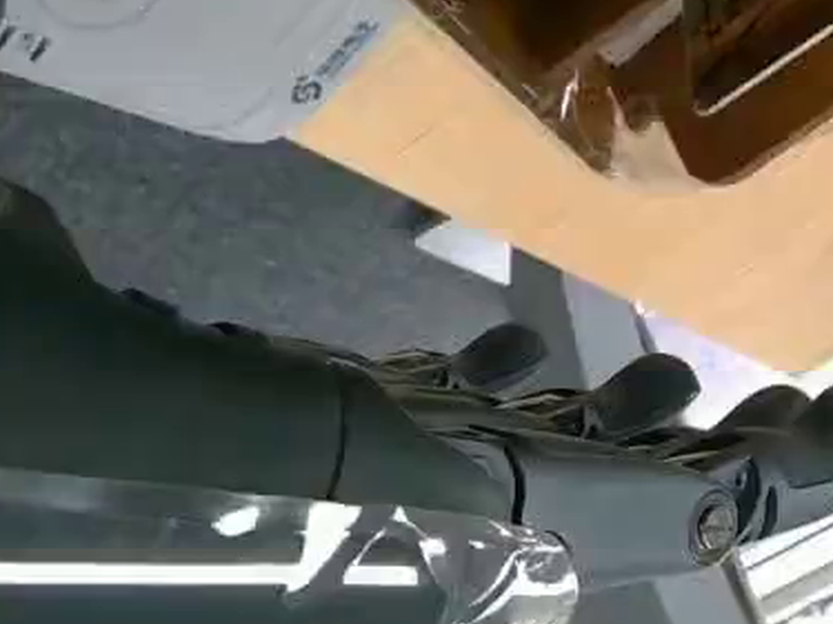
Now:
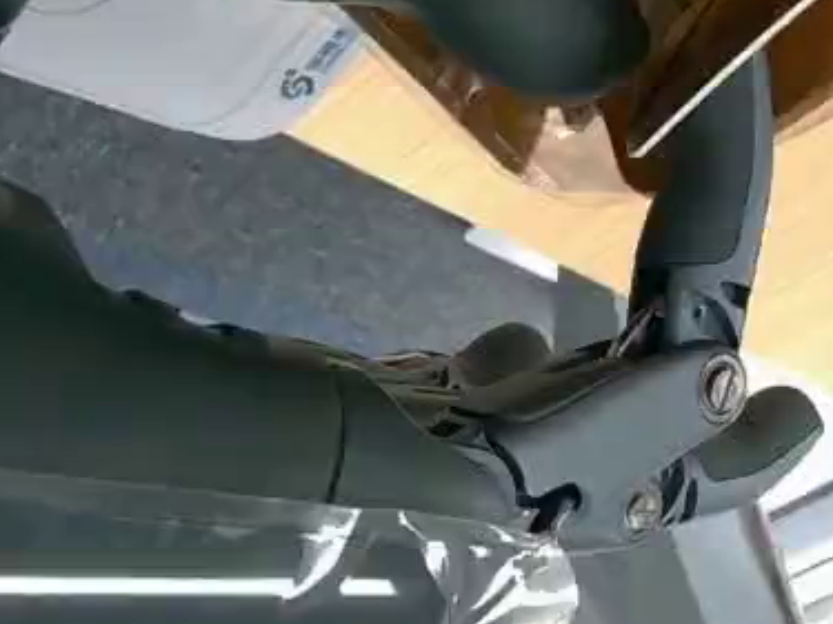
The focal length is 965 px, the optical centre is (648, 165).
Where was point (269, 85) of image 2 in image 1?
[282, 90]
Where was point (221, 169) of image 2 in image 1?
[168, 182]
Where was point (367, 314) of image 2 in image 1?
[317, 322]
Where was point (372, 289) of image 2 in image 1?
[322, 298]
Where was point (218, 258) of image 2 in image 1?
[165, 271]
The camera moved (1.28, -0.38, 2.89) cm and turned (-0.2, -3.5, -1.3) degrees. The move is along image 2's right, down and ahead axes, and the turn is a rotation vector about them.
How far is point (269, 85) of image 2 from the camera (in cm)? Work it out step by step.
Match in image 1: (282, 90)
Lens distortion: small
With the camera's turn undone = (282, 90) rotated by (0.2, 3.5, 1.3) degrees = (350, 81)
Disparity in x = 350 - 269 = 81 px
Pixels from centre = 350 - 648 = -298 px
Depth = (focal length * move right - pixels from centre * move ahead) / disparity = (965 * 1.28 - (-298) * 2.89) / 81 = (1235.2 - (-861.22)) / 81 = 2096.42 / 81 = 25.9 cm
